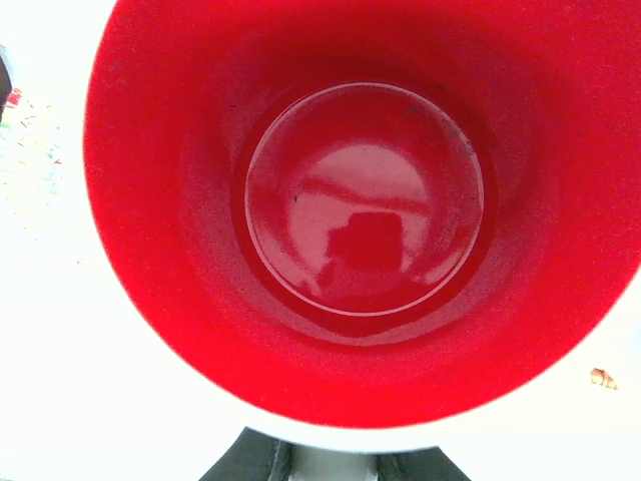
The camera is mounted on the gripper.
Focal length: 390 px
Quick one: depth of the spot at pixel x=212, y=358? 5.8 cm
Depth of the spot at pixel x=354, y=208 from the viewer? 13.0 cm
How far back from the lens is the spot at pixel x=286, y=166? 12.8 cm
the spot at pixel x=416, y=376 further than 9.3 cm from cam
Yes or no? No
